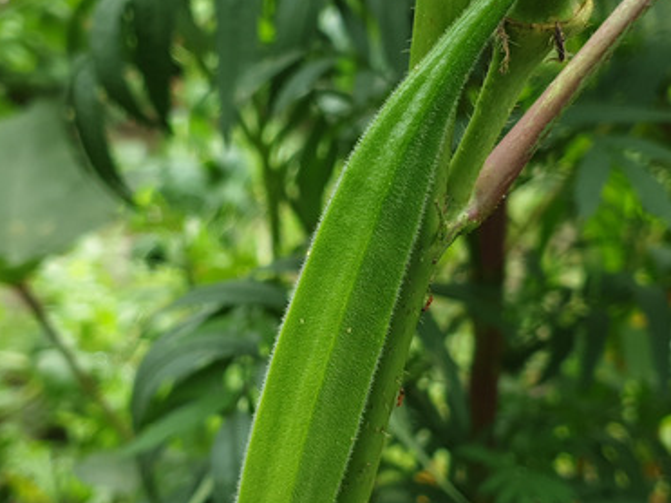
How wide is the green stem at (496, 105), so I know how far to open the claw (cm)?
0.7 centimetres
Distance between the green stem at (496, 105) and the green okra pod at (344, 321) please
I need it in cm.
5.1 centimetres
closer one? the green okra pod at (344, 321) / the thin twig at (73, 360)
The green okra pod
